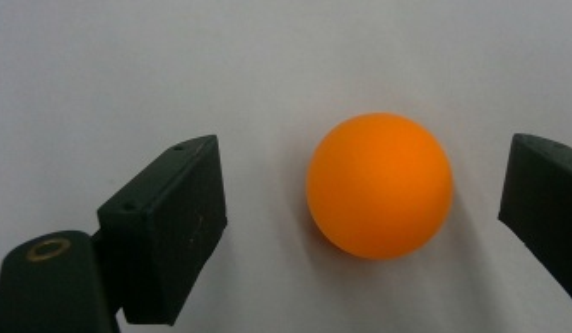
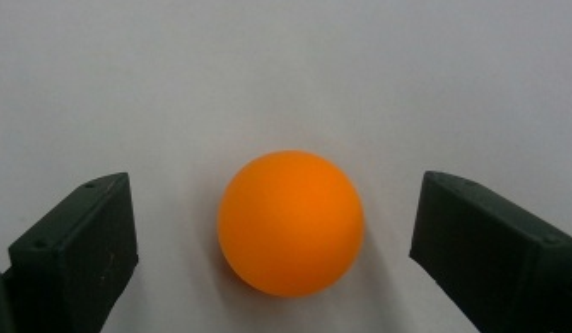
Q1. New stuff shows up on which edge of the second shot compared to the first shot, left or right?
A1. right

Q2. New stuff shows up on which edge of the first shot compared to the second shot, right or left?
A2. left

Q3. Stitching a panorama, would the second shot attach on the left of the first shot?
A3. no

